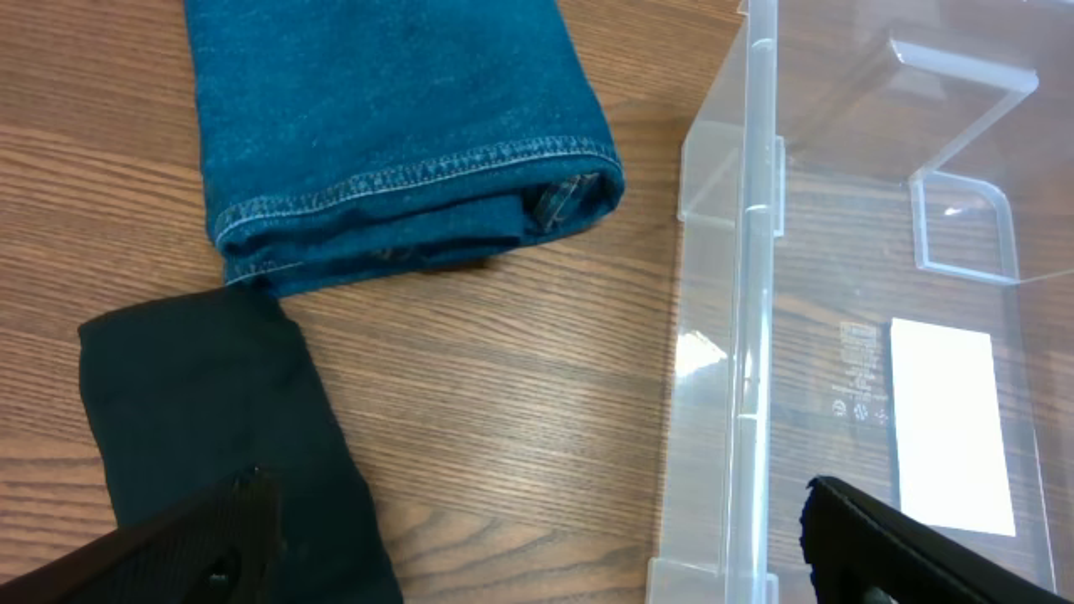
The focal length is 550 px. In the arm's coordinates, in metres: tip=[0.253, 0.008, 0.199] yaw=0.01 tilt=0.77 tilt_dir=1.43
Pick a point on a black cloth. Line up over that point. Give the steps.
Black cloth: pixel (203, 393)
Going straight down, the gripper lands at: (480, 481)
Error right in the picture ≈ -0.133 m
Error up in the picture ≈ 0.038 m
Picture right, in the arm's axes = (cos(yaw), sin(yaw)) = (cos(0.01), sin(0.01)) = (1.000, 0.010)
Picture up, in the arm's axes = (-sin(yaw), cos(yaw)) = (-0.010, 1.000)
Move = error right × picture right + error up × picture up = -0.133 × (1.000, 0.010) + 0.038 × (-0.010, 1.000) = (-0.133, 0.037) m
Target = tip + move = (0.253, 0.008) + (-0.133, 0.037) = (0.120, 0.045) m
Length of the move = √((-0.133)² + 0.037²) = 0.138 m
Already lined up (within 0.02 m)? 0.138 ≥ 0.02, so no
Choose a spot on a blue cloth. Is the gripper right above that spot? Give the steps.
Blue cloth: pixel (408, 150)
Going straight down, the gripper lands at: (480, 481)
Error right in the picture ≈ -0.044 m
Error up in the picture ≈ 0.152 m
Picture right, in the arm's axes = (cos(yaw), sin(yaw)) = (cos(0.01), sin(0.01)) = (1.000, 0.010)
Picture up, in the arm's axes = (-sin(yaw), cos(yaw)) = (-0.010, 1.000)
Move = error right × picture right + error up × picture up = -0.044 × (1.000, 0.010) + 0.152 × (-0.010, 1.000) = (-0.046, 0.152) m
Target = tip + move = (0.253, 0.008) + (-0.046, 0.152) = (0.207, 0.160) m
Length of the move = √((-0.046)² + 0.152²) = 0.159 m
Lined up (within 0.02 m)? 0.159 ≥ 0.02, so no
